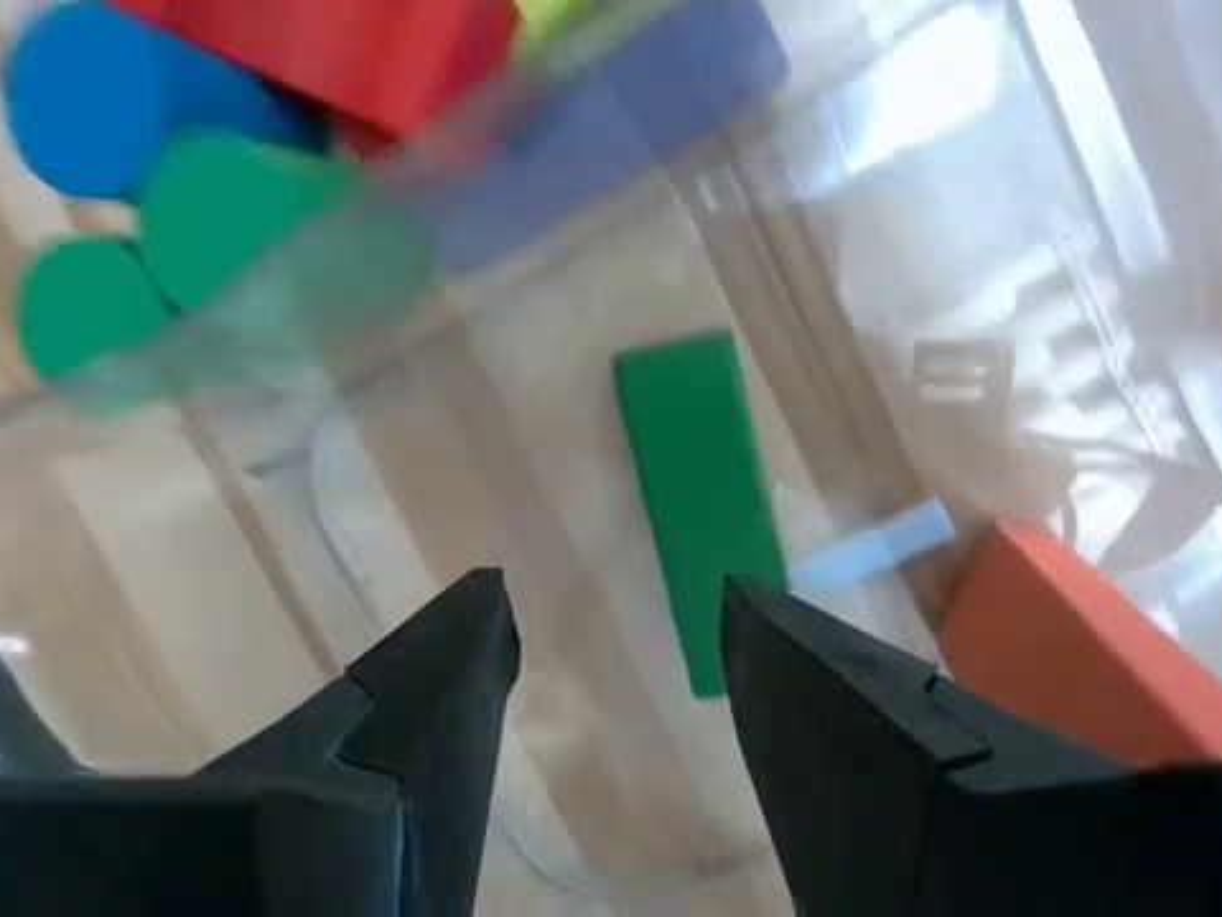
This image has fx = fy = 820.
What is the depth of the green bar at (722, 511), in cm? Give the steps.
Actual span ≈ 2.5 cm
Endpoints: (649, 528), (769, 501)
Apparent span = sqrt((769 - 649)^2 + (528 - 501)^2) = 123 px
Distance from the camera = focal length * actual span / apparent span = 820 * 2.5 / 123 = 16.7 cm
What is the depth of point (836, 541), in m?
0.17
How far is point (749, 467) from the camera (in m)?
0.17
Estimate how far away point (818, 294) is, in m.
0.16
